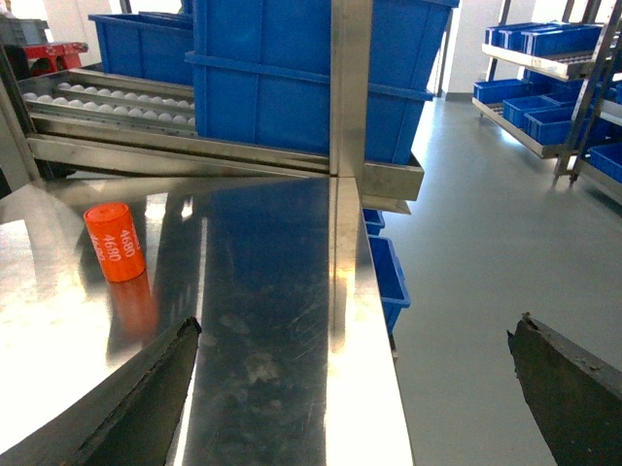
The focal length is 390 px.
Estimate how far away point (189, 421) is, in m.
0.305
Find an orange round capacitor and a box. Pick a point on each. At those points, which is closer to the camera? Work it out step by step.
Orange round capacitor: at (109, 220), depth ≈ 42.3 cm
Box: at (249, 102), depth ≈ 78.0 cm
Depths: 42.3 < 78.0
Answer: orange round capacitor
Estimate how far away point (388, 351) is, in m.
0.370
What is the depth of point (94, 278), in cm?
46.7
